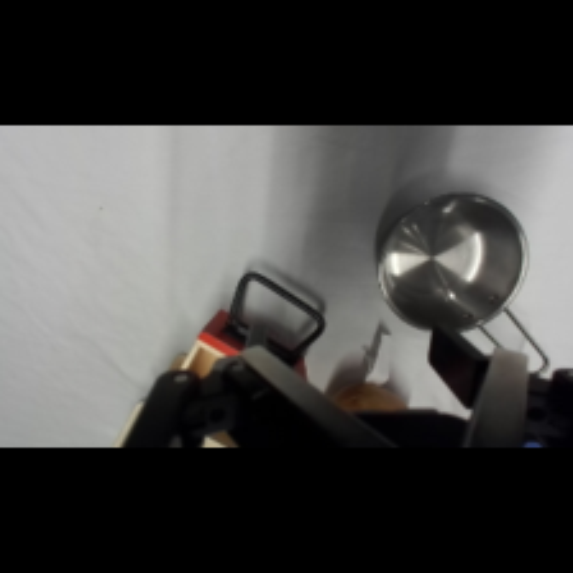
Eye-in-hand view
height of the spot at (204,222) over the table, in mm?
It's 0 mm up.

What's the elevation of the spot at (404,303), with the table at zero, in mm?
Its height is 18 mm.

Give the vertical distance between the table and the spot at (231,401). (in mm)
Its height is 257 mm.

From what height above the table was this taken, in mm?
It's 346 mm up.

